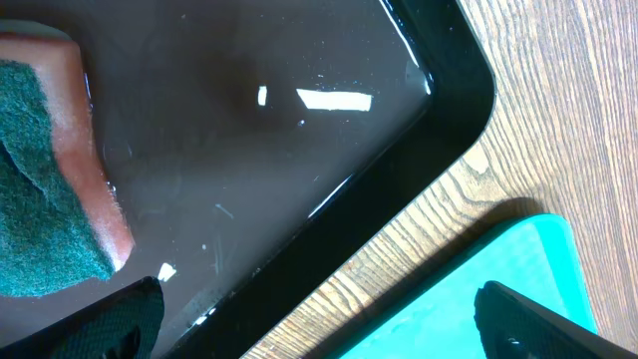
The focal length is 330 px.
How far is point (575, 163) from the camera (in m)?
0.25
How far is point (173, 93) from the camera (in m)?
0.14
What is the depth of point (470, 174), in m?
0.22
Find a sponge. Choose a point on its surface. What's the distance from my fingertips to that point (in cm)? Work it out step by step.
Where the fingertips would meet: pixel (315, 295), depth ≈ 9.5 cm
Sponge: pixel (67, 243), depth ≈ 12.4 cm
Forward = object depth − fingertip depth = 12.4 − 9.5 = 2.9 cm
Right of the fingertips ≈ -9.7 cm
Down from the fingertips ≈ -0.9 cm
Distance = √(forward² + right² + down²) = √(2.9² + (-9.7)² + (-0.9)²) = 10.2 cm
